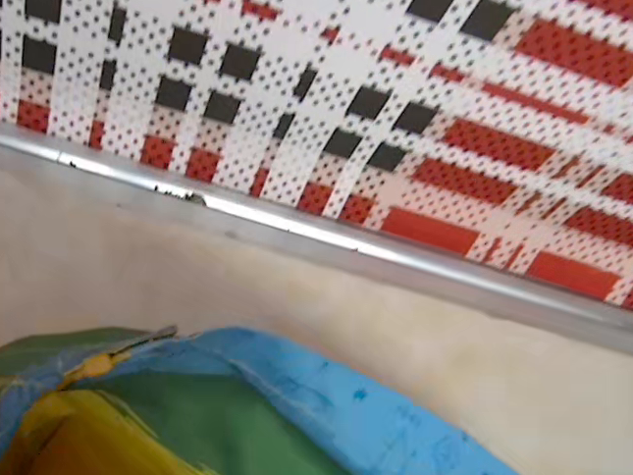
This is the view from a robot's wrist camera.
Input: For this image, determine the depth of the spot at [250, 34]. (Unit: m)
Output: 0.37 meters
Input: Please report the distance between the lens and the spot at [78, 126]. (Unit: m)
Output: 0.41 meters
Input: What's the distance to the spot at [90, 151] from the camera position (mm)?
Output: 412 millimeters
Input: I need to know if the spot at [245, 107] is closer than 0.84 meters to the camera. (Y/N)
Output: Y
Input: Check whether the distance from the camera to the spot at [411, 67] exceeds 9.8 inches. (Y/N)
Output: Y
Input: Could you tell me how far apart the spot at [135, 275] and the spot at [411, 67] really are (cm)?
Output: 19 centimeters
